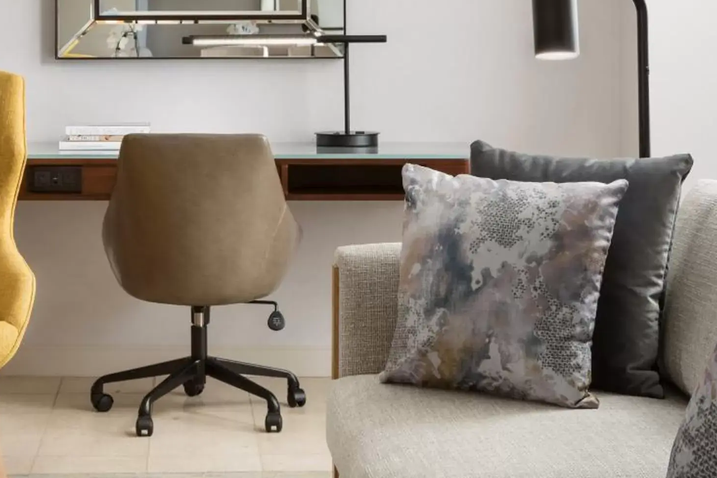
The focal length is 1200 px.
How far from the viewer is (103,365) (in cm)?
395

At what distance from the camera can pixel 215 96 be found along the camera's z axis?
154 inches

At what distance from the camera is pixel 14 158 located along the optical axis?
3.00 metres

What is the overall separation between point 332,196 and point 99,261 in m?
0.92

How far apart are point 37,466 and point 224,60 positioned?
1516mm

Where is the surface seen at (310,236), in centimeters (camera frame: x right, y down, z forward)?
(-16, -1, 400)

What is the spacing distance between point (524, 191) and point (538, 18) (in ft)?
1.92

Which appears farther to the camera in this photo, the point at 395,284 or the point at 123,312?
the point at 123,312

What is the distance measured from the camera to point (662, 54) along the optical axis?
12.2 feet

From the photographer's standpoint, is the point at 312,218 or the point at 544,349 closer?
the point at 544,349

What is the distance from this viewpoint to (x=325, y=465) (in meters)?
3.04

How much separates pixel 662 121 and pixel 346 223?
105 centimetres

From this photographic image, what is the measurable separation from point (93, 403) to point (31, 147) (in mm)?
813

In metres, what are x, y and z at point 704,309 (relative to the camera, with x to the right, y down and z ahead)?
(0.55, 0.11, 2.00)

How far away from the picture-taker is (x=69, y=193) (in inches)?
135

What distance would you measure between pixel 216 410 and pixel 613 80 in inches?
66.5

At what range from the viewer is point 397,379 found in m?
2.09

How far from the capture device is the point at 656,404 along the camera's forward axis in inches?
79.6

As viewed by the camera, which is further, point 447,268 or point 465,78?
point 465,78

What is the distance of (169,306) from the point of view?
13.1ft

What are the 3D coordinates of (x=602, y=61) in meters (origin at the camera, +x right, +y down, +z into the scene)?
(0.80, -0.59, 4.01)
